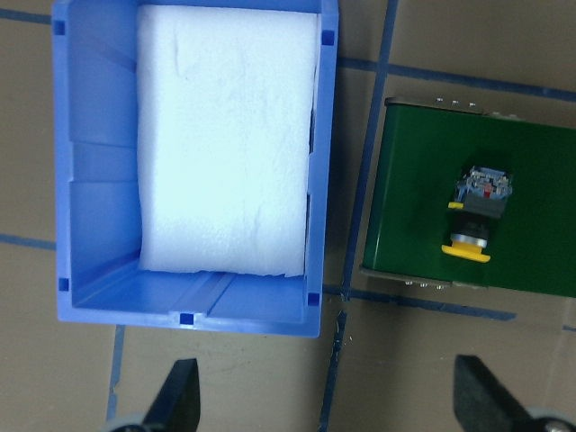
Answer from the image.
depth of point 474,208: 0.367 metres
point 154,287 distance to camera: 0.384 metres
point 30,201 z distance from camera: 0.459 metres
